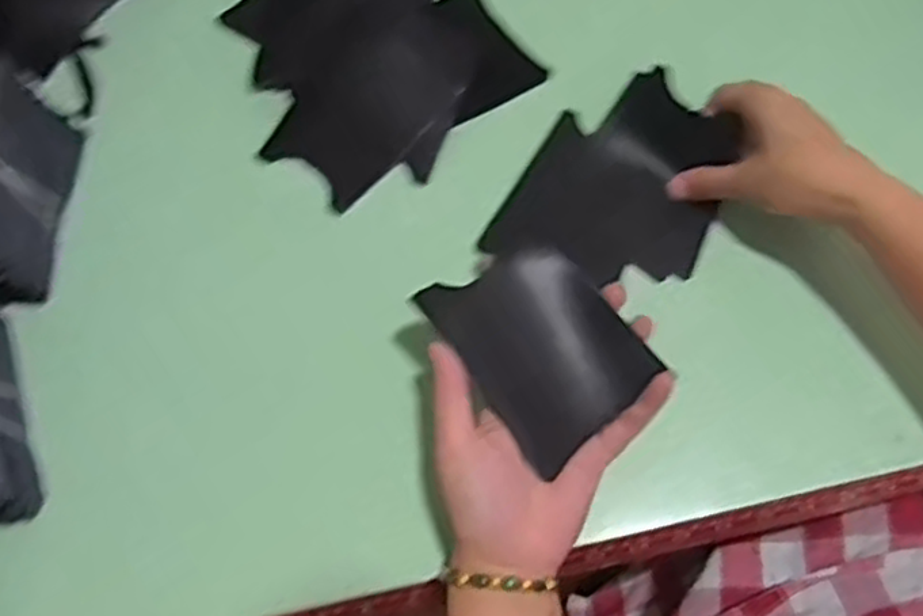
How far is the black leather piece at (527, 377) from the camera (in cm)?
46.8
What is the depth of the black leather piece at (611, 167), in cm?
55.1
